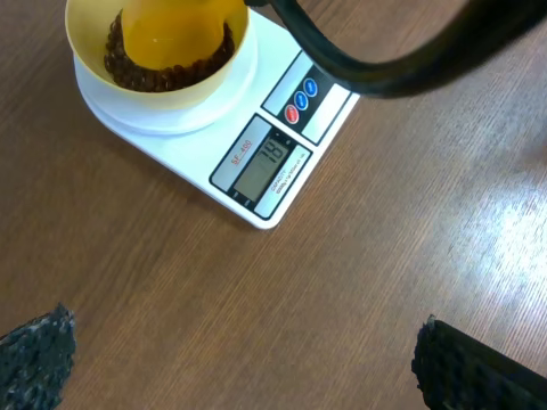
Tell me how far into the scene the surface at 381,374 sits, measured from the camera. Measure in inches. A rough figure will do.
11 inches.
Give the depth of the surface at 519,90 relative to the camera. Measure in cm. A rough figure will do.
Close to 35 centimetres.
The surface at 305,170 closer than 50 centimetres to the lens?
Yes.
